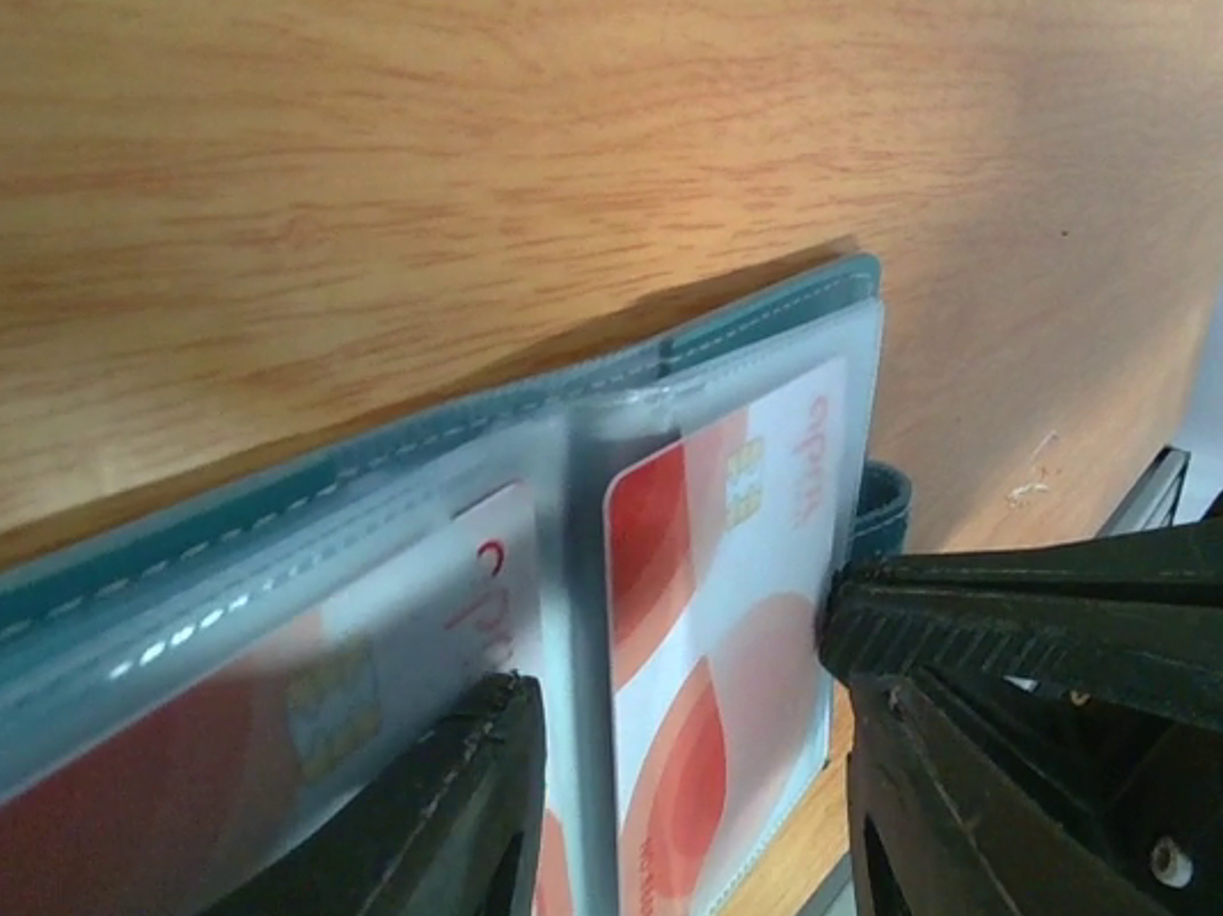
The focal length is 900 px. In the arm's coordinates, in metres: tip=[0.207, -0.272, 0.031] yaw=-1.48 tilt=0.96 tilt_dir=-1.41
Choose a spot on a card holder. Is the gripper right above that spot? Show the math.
Card holder: pixel (230, 656)
Going straight down, the gripper lands at: (586, 669)
Gap right in the image: about -0.035 m
Gap up in the image: about 0.022 m
Image right, in the arm's axes = (cos(yaw), sin(yaw)) = (cos(-1.48), sin(-1.48)) = (0.091, -0.996)
Image up, in the arm's axes = (-sin(yaw), cos(yaw)) = (0.996, 0.091)
Move = gap right * image right + gap up * image up = -0.035 * (0.091, -0.996) + 0.022 * (0.996, 0.091) = (0.019, 0.037) m
New position = tip + move = (0.207, -0.272) + (0.019, 0.037) = (0.226, -0.235) m
Length of the move = sqrt(0.019^2 + 0.037^2) = 0.042 m
Lined up (within 0.02 m)? 0.042 >= 0.02, so no
